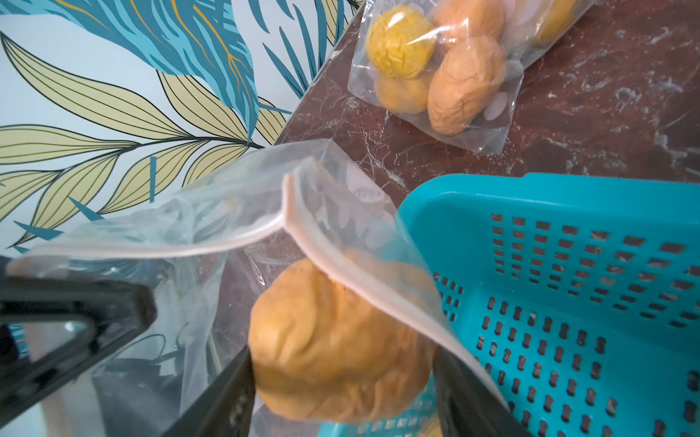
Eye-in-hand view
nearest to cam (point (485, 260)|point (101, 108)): Point (485, 260).
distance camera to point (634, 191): 4 inches.
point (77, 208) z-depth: 17 inches.
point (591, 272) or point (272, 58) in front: Point (591, 272).
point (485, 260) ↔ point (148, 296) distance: 8 inches.
